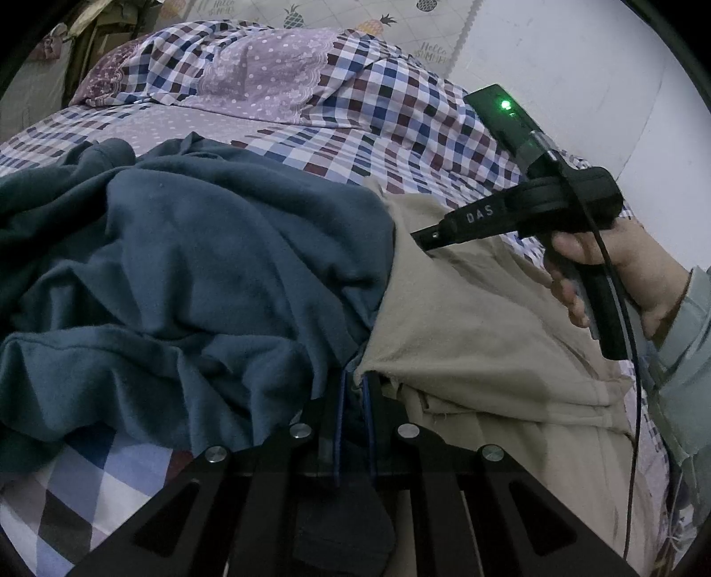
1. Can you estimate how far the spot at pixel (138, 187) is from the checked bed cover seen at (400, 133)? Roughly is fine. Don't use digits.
Five hundred fourteen millimetres.
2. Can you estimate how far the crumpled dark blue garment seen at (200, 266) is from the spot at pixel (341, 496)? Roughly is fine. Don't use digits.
Ninety-nine millimetres.
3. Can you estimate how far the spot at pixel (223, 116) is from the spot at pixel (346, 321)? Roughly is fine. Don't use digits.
Four hundred thirty-seven millimetres.
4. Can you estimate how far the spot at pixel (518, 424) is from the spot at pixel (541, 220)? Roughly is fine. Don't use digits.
One hundred thirty-two millimetres.
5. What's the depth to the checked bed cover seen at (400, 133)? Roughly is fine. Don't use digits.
Four hundred sixty millimetres.
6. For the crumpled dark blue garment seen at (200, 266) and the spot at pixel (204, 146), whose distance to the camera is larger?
The spot at pixel (204, 146).
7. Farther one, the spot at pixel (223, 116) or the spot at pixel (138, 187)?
The spot at pixel (223, 116).
